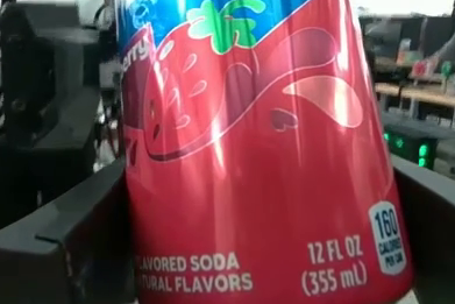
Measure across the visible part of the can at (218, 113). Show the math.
Physical span ≈ 5.7 cm
Edge pixels: (124, 123), (374, 98)
Span in the image = √((374 - 124)² + (123 - 98)²) = 251 px
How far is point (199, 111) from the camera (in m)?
0.08
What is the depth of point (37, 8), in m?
0.16
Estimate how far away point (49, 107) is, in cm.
15.5
